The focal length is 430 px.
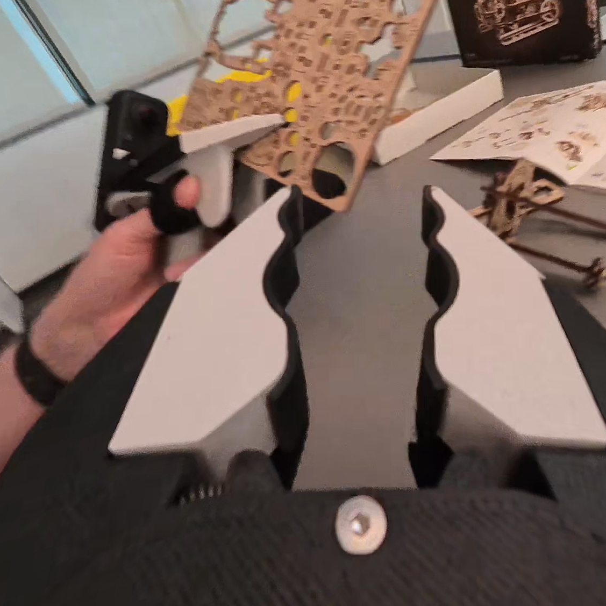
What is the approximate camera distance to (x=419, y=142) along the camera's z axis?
0.421m

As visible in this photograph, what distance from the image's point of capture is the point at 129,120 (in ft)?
1.098

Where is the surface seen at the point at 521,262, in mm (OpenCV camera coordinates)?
(49, -9, 91)

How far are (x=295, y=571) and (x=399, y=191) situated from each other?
0.353 m

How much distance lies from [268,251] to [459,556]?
0.229 ft

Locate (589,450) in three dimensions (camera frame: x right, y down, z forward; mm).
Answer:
(41, 21, 61)

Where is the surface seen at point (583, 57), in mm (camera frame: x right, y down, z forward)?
(319, -277, 409)

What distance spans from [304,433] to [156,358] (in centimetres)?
2.9

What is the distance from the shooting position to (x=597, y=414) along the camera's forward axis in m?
0.064

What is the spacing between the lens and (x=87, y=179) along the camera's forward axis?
263.5cm

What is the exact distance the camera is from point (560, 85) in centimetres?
39.2

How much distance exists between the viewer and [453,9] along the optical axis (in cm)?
50.6

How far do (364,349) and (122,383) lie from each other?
0.183 meters

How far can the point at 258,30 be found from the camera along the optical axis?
277.3 centimetres

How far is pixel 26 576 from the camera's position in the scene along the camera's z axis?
6.1 centimetres

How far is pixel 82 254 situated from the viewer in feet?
9.094
